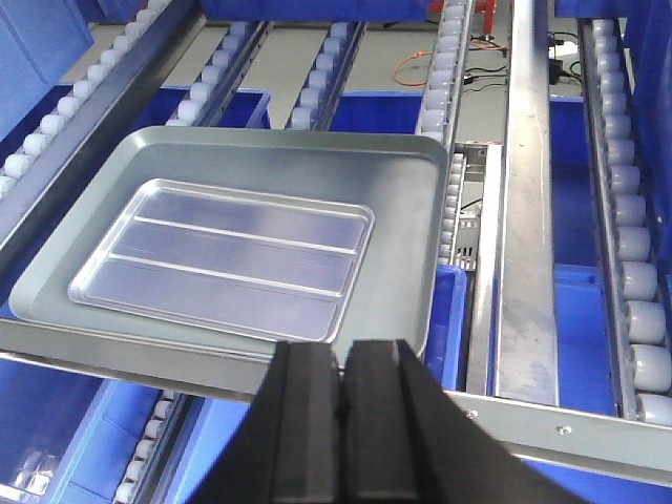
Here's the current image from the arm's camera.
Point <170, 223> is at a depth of 481 mm.
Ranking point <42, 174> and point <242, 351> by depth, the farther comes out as point <42, 174>.
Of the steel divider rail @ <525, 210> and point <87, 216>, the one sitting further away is point <87, 216>.
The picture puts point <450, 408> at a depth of 85 mm.
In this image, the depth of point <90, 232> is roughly 478 mm.
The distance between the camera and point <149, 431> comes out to 858 mm.
